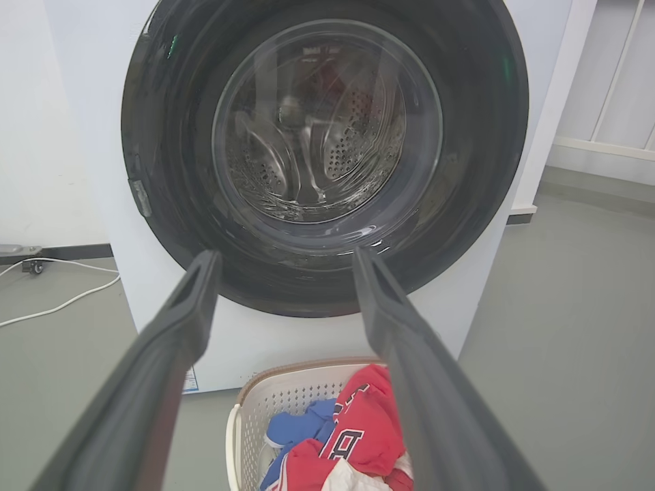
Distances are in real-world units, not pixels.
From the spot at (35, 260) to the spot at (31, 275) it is 4.7 centimetres.
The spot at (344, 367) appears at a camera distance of 56.7 centimetres.
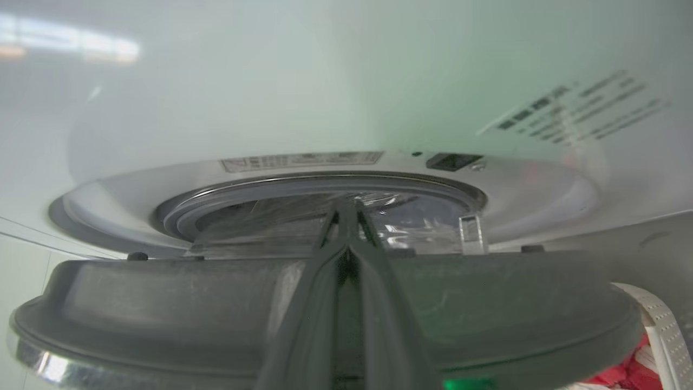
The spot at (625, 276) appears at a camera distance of 40.0 centimetres.
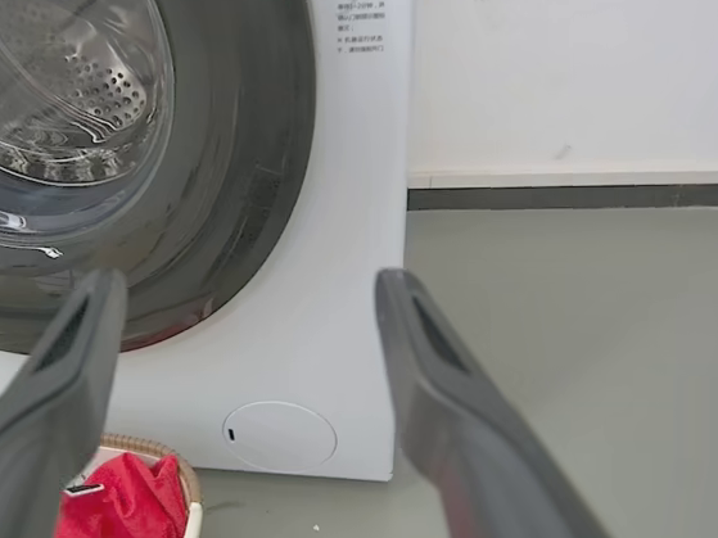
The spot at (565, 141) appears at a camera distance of 109.6 centimetres.
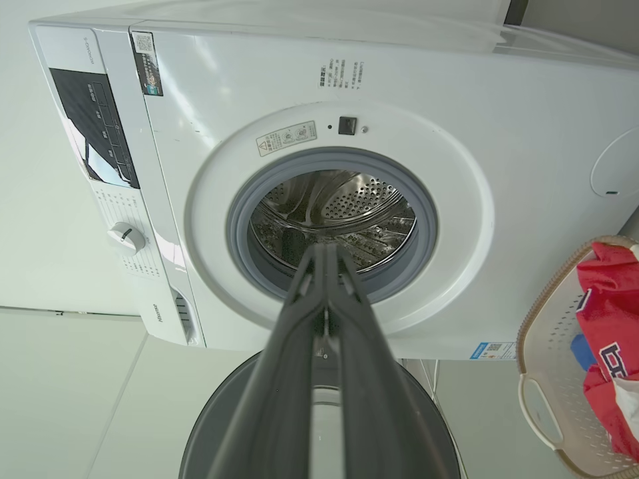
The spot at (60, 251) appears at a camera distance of 131.0 centimetres.
